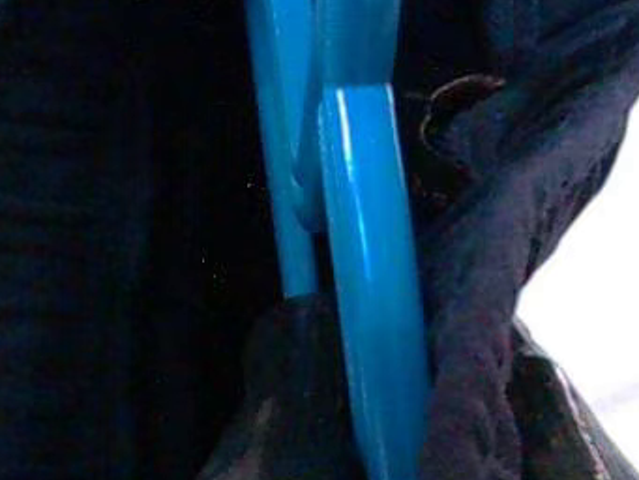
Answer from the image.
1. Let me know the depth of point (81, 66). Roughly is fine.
12 centimetres
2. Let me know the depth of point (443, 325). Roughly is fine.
7 centimetres
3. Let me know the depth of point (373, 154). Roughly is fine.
7 centimetres
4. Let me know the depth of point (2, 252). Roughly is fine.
12 centimetres
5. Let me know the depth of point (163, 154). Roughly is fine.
13 centimetres
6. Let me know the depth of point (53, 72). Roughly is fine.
12 centimetres
